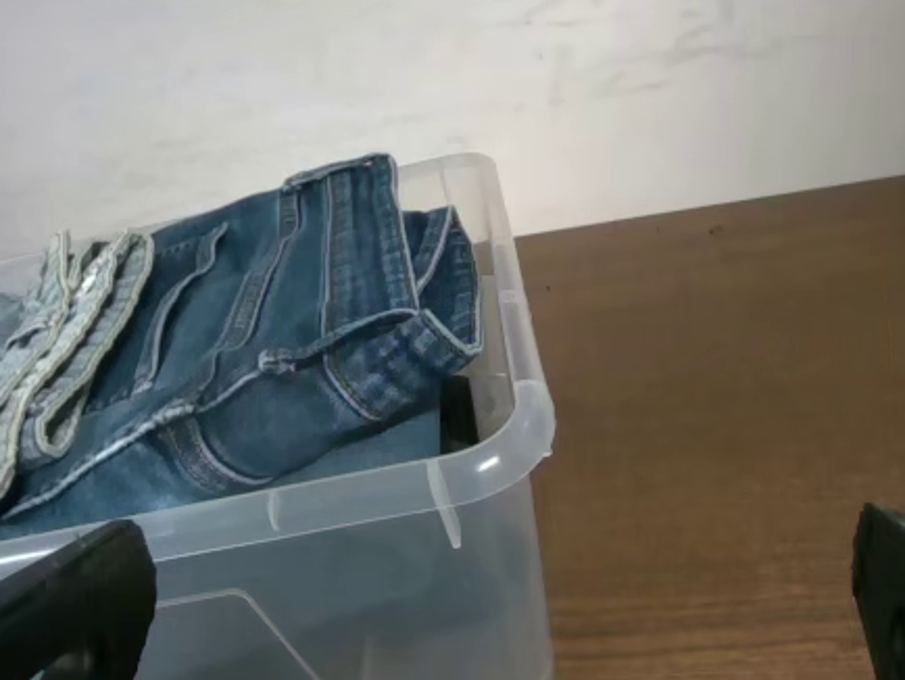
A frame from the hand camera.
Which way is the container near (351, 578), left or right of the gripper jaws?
Left.

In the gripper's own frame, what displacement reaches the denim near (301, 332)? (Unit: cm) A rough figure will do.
Left 7 centimetres; down 5 centimetres; forward 16 centimetres.

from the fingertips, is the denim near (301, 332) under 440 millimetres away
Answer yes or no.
Yes.

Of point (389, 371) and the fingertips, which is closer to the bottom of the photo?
The fingertips.

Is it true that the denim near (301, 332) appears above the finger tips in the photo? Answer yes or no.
Yes.

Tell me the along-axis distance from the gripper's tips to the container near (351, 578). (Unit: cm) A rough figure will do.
Approx. 9 centimetres.

